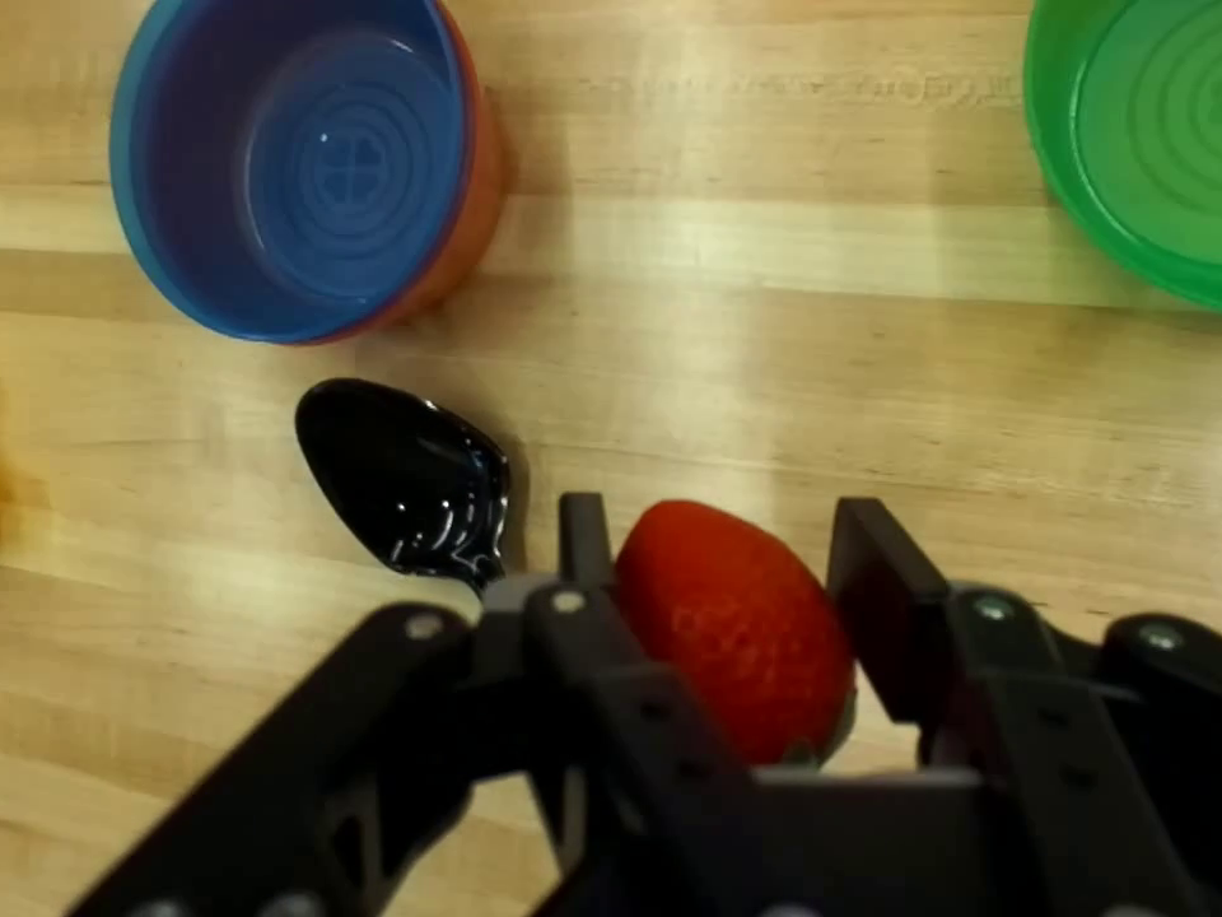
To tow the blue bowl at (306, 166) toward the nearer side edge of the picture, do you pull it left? yes
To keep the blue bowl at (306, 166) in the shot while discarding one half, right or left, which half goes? right
